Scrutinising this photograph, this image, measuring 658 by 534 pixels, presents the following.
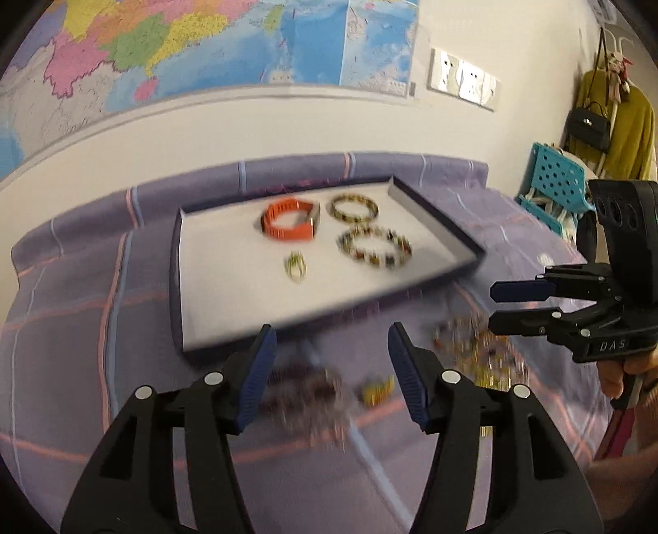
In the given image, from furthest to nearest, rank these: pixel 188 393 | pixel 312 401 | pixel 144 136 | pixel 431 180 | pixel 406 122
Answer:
pixel 431 180, pixel 406 122, pixel 144 136, pixel 312 401, pixel 188 393

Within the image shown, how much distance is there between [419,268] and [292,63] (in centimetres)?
31.3

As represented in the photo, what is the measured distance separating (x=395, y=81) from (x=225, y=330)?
1.412ft

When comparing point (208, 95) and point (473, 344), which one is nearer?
point (473, 344)

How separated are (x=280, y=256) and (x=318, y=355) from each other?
0.358 feet

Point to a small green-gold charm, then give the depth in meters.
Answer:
[295, 264], 0.234 meters

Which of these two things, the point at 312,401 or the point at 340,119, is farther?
the point at 340,119

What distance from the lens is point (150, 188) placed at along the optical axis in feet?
0.885

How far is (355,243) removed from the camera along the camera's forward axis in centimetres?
26.7

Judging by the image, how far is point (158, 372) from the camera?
0.140 metres

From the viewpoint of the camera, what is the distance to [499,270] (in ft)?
0.862

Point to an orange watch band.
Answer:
(290,223)

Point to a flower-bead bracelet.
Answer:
(375, 245)

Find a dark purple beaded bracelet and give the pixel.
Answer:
(305, 389)

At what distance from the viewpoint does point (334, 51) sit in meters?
0.268

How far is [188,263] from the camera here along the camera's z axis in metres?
0.222

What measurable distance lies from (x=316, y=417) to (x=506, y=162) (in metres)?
0.807

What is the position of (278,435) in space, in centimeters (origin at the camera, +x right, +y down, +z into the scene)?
(-3.2, 10.3, 12.6)

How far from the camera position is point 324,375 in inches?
6.36

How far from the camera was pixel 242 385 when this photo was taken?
7.3 centimetres

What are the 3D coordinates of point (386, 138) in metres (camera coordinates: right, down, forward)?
(0.097, -0.223, 0.401)

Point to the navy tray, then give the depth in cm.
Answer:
[176,287], 17.1 cm

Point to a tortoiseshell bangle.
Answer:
(354, 208)
